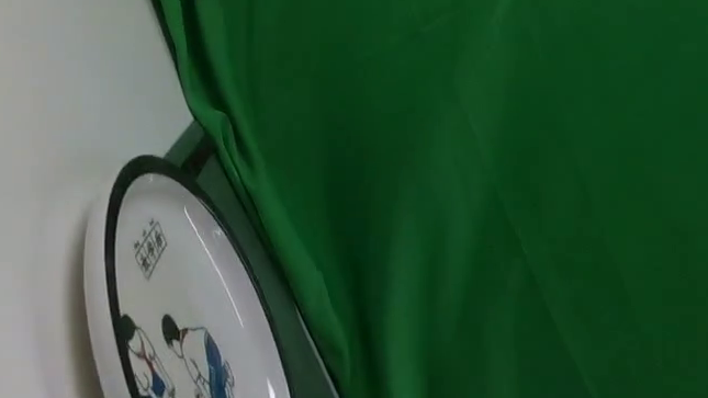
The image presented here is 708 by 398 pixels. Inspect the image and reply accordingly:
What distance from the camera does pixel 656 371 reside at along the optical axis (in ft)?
2.311

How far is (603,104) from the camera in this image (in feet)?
2.109

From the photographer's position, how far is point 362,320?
2.278ft

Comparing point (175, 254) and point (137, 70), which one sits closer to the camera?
point (175, 254)

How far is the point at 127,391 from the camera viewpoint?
0.357 m

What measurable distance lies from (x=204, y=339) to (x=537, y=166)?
27.4cm

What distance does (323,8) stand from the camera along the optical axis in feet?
2.055

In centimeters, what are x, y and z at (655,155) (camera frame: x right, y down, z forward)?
(20.3, -2.9, 65.2)

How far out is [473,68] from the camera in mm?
638

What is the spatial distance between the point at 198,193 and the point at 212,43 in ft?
0.500

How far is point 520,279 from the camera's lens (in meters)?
0.685

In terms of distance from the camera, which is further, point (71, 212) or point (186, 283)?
point (186, 283)

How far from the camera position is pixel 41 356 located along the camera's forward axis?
0.359 m

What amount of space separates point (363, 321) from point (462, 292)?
7.2 centimetres

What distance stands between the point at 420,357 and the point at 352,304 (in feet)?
0.212

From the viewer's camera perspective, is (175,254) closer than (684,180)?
Yes

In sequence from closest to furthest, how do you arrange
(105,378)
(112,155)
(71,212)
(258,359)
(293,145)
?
(105,378) → (71,212) → (112,155) → (258,359) → (293,145)

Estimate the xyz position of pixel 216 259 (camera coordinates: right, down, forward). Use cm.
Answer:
(-6.9, 3.1, 51.4)

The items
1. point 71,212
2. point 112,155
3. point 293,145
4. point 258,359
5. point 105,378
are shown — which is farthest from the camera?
point 293,145

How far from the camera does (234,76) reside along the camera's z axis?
2.091 ft

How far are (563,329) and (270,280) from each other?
0.700 feet

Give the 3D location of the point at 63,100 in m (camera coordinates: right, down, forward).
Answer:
(-0.127, -0.044, 0.450)

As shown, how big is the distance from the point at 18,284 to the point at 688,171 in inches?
17.84
